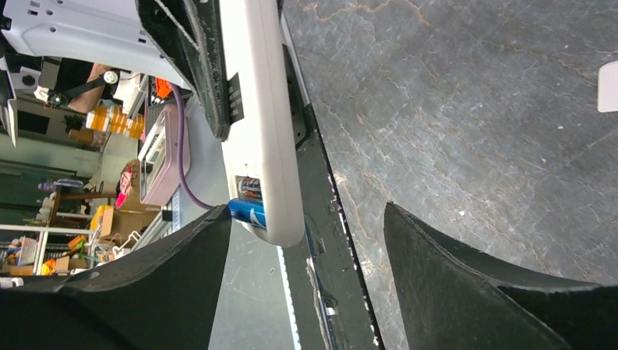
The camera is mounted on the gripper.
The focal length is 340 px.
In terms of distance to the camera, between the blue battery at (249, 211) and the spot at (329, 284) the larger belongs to the spot at (329, 284).
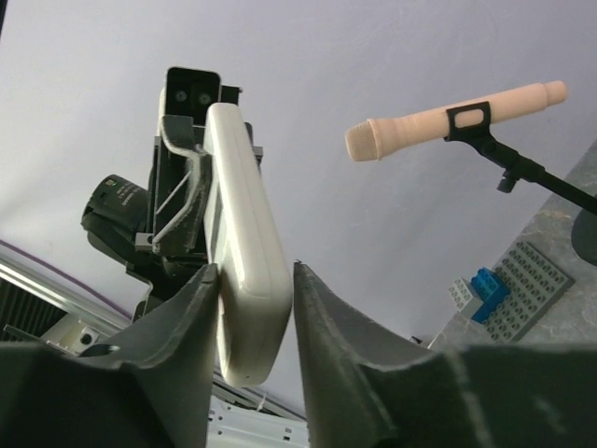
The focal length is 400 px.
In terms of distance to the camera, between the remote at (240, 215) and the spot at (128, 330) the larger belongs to the remote at (240, 215).
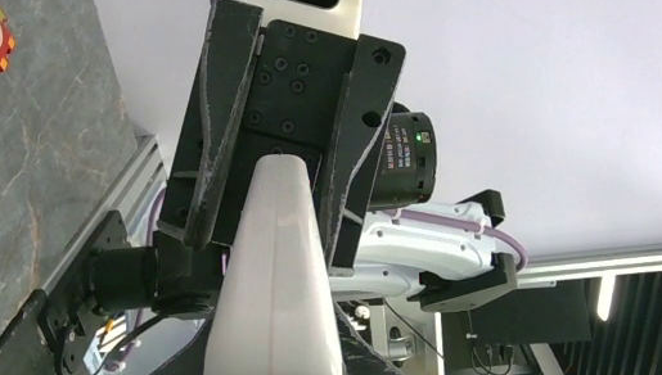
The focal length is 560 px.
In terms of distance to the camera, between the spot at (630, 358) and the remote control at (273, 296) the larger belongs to the spot at (630, 358).
